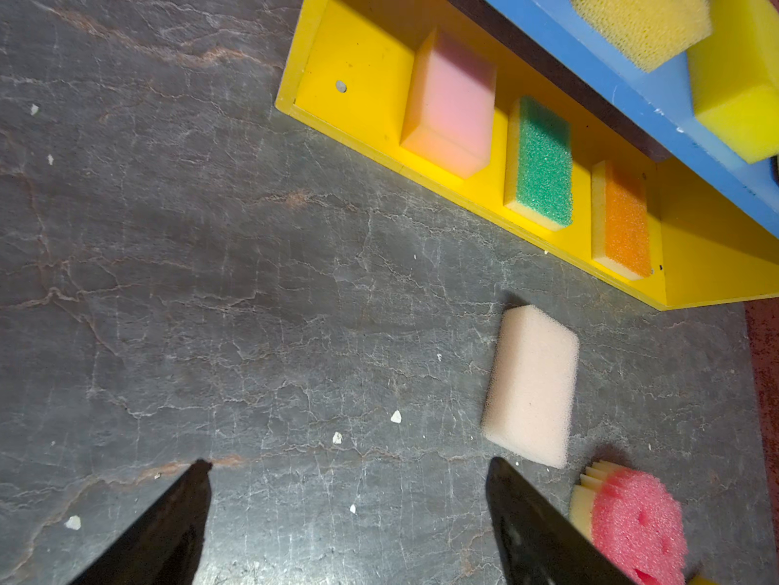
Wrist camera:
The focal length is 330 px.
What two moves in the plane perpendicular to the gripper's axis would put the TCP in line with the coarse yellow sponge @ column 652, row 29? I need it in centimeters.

It's 15.7 centimeters right and 12.4 centimeters up in the gripper's frame.

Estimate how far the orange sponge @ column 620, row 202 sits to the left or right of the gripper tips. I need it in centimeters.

Probably 31.2 centimeters right.

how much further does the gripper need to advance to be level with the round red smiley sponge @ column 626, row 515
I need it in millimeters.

About 102 millimeters along the axis.

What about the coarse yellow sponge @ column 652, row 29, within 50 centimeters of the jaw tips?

Yes.

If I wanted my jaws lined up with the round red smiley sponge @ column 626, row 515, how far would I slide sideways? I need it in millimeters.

That's 233 millimeters right.

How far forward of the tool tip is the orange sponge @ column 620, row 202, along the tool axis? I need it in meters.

Roughly 0.309 meters.

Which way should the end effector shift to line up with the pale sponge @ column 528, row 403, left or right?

right

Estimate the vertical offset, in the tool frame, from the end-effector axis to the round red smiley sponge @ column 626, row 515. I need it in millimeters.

Go 190 millimeters down.

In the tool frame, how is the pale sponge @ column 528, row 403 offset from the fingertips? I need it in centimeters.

Using the gripper's own axes, the move from the fingertips to the pale sponge @ column 528, row 403 is 14.8 centimeters right, 10.7 centimeters down and 13.6 centimeters forward.

